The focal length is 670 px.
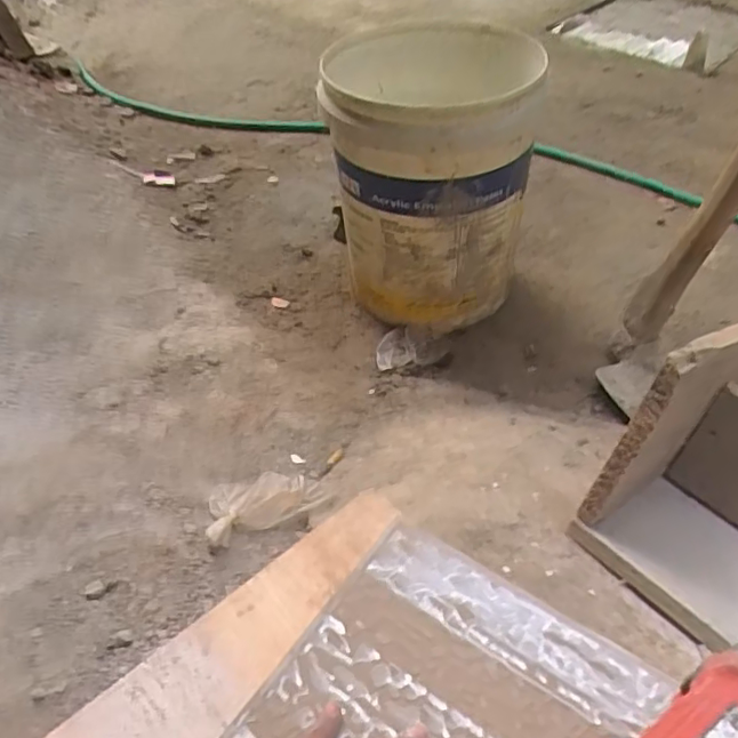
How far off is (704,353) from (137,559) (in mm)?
523

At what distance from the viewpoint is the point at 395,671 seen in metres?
0.435

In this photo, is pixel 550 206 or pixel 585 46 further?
pixel 585 46

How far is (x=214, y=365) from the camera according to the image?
89.2cm

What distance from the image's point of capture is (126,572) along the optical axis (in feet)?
1.948

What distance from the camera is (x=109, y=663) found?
0.528 meters

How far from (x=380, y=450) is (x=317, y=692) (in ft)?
1.216

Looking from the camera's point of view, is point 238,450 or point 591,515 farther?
point 238,450

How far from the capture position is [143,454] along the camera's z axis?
71.4 cm

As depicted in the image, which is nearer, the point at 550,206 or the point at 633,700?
the point at 633,700

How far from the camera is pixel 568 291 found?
1.167 meters

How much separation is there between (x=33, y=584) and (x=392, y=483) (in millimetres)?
335

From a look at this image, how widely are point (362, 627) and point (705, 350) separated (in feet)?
1.158

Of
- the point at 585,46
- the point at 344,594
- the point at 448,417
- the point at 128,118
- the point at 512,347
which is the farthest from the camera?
the point at 585,46

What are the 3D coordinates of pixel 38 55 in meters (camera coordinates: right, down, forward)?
(-0.902, -0.856, 1.863)

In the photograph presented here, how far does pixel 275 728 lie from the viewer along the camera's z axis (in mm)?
418

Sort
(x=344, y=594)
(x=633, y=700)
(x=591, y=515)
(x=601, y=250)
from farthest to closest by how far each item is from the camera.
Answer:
(x=601, y=250)
(x=591, y=515)
(x=344, y=594)
(x=633, y=700)

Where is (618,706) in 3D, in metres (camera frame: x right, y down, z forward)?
(0.158, 0.213, 0.412)

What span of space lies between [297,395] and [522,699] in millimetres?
523

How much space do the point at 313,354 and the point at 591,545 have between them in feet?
1.765

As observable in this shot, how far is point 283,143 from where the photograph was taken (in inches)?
60.67

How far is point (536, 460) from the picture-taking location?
707 mm

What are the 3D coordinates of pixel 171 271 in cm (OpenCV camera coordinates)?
(-31.9, -15.8, 109.3)
